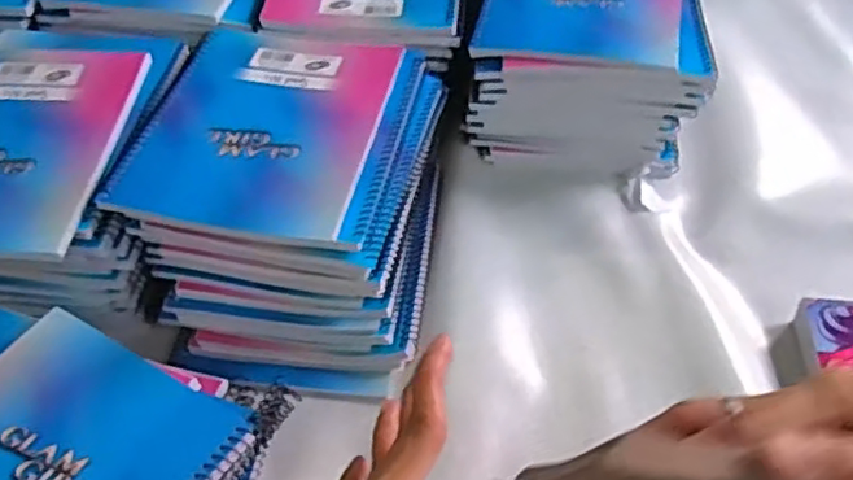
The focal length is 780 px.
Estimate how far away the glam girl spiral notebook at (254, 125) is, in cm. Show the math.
Edges: (101, 192), (359, 241)
Real size ≈ 17.2 cm
Size in pixels = √((359 − 101)² + (241 − 192)²) = 263 px
Distance from the camera = focal length × real size / size in pixels = 780 × 17.2 / 263 = 51.0 cm
